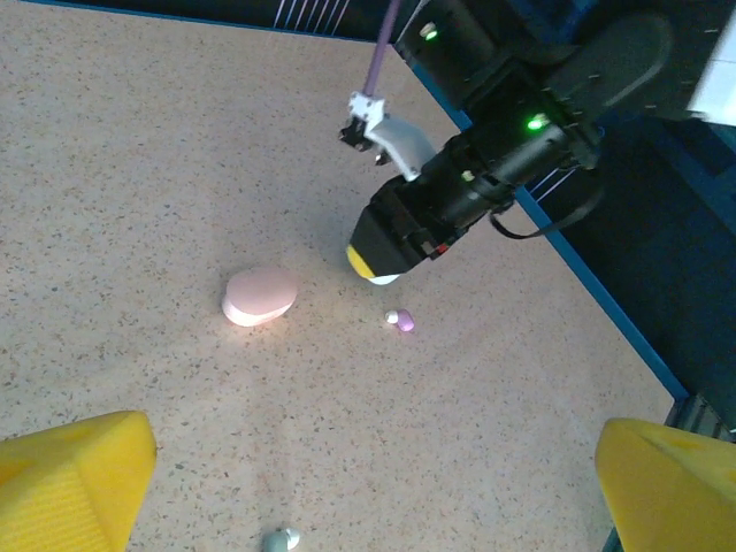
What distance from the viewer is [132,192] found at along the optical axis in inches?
14.28

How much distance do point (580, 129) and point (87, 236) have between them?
0.340 meters

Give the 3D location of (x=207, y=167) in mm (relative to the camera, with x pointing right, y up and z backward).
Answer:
(-150, 101, -416)

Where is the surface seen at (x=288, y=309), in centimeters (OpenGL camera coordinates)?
(-6.7, -2.9, -37.6)

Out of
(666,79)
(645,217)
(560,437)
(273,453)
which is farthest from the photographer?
(645,217)

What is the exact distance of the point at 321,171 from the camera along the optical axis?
49.4 cm

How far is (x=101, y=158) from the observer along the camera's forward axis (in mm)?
366

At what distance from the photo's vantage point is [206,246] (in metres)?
0.370

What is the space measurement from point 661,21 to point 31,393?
38.7 centimetres

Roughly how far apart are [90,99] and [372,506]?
1.356 ft

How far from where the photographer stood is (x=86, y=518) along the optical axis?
2.79 inches

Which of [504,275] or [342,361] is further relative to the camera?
[504,275]

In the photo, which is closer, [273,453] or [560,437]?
[273,453]

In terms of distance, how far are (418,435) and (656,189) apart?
1.630ft

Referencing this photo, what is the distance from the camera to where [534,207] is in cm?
72.3

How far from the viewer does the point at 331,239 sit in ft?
1.461

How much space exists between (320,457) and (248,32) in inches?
20.63

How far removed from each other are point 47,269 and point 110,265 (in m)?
0.038

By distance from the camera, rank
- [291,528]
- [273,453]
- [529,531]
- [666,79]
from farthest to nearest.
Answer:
[529,531], [273,453], [291,528], [666,79]

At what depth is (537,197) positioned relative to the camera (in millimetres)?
731

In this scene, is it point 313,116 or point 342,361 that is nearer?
point 342,361

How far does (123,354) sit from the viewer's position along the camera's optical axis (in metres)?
0.294

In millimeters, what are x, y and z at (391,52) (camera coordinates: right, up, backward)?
(40, 375, -749)
